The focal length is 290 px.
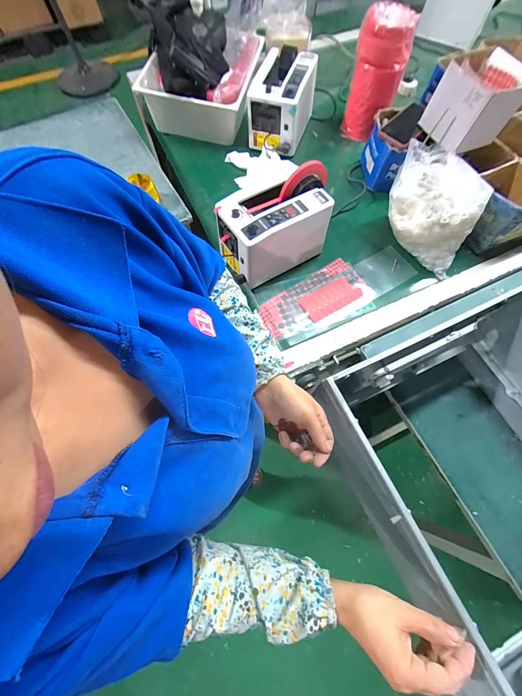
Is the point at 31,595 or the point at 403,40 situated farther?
the point at 403,40

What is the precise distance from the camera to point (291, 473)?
123.1cm

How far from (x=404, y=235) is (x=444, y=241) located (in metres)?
0.080

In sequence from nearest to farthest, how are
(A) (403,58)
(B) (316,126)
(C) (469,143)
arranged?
(C) (469,143)
(A) (403,58)
(B) (316,126)

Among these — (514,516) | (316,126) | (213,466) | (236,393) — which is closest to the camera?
(213,466)

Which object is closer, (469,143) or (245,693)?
(469,143)

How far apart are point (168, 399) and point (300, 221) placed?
0.475 metres

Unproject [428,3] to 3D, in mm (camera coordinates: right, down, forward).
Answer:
(460, -946, 791)

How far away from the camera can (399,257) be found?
0.699m

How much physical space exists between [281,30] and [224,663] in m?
2.145

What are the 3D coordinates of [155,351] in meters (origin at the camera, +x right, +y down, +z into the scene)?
(-0.071, 0.002, 0.195)

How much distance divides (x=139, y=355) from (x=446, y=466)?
587 mm

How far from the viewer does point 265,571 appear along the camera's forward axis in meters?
0.329

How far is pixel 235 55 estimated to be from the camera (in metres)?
0.899

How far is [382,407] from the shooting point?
3.955 feet

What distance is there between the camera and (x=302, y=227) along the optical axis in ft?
1.878

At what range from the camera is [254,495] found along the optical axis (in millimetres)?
1214

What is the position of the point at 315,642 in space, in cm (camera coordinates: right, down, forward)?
(19.1, 104.1, 101.9)

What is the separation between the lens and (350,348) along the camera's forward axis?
620 mm

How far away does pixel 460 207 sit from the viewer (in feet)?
1.880

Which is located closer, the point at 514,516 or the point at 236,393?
the point at 236,393

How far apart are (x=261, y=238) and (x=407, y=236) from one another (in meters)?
0.341

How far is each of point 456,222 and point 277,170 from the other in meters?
0.511
